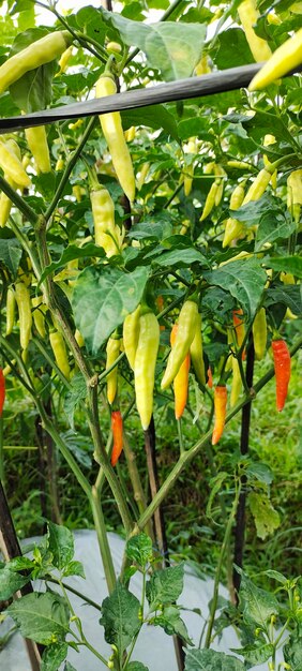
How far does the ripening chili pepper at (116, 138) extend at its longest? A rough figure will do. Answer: 9 centimeters.
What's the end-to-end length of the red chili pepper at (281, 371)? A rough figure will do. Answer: 6 centimeters.
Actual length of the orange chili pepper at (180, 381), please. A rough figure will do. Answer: 8 centimeters.
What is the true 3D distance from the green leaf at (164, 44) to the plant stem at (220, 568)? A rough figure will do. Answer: 63 centimeters.
